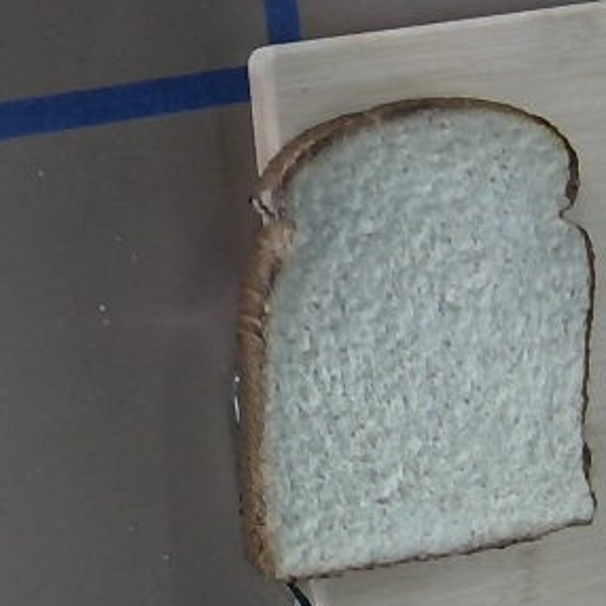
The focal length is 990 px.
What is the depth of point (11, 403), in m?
0.29
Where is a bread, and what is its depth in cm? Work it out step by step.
Position in the image: (414, 299)
Edge pixels: (413, 100), (417, 558)
Apparent span = sqrt((417 - 413)**2 + (558 - 100)**2) = 458 px
Actual span ~ 13.5 cm
Depth = focal length * actual span / apparent span = 990 * 13.5 / 458 = 29.2 cm
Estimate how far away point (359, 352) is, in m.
0.29
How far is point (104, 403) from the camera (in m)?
0.29
